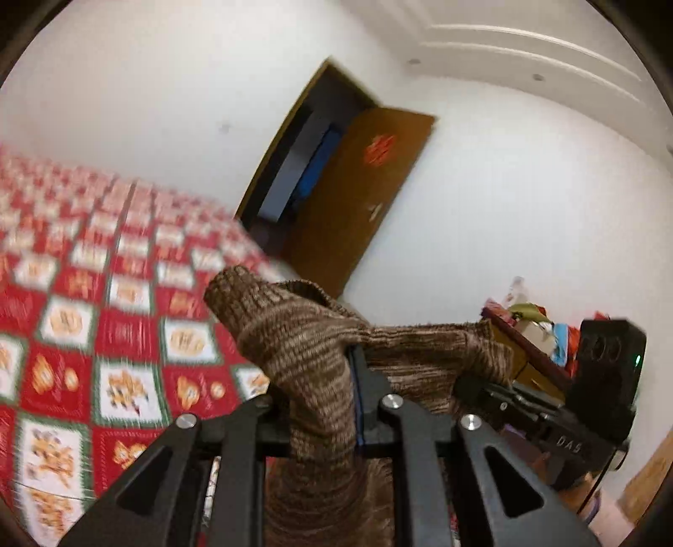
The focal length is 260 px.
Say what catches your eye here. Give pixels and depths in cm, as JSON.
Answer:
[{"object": "cluttered side table", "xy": [533, 356], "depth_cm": 85.3}, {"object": "brown knitted garment", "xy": [302, 337], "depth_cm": 8.6}]

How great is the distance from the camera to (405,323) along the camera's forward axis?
1909mm

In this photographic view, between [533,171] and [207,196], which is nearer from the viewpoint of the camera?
[533,171]

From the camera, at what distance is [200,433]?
2.57 inches

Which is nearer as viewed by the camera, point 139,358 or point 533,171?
point 139,358

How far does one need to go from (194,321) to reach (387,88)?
2965 millimetres

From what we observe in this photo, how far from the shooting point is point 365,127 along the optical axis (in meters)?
2.274

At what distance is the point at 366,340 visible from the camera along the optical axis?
12.4cm

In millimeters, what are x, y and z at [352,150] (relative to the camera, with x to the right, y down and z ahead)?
(250, -1379, 2347)

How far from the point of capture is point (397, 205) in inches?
82.78

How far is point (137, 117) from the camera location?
111.2cm

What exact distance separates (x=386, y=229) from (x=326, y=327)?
7.151ft

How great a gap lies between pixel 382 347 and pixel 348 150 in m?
2.674

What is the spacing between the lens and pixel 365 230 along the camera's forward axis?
2.190 m

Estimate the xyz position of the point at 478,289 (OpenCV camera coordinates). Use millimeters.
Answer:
(1017, 19, 1536)

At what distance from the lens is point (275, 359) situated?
80mm

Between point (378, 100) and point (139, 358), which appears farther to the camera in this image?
point (378, 100)

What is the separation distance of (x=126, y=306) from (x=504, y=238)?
190.7 cm
